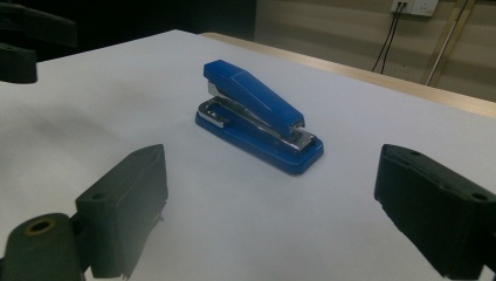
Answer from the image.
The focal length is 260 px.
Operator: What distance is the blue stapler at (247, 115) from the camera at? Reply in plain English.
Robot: The blue stapler at (247, 115) sits 9.4 inches from the camera.
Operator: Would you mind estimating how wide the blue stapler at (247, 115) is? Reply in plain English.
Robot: The width of the blue stapler at (247, 115) is 2.3 inches.
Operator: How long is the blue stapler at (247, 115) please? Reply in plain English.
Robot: The estimate for the length of the blue stapler at (247, 115) is 5.1 inches.
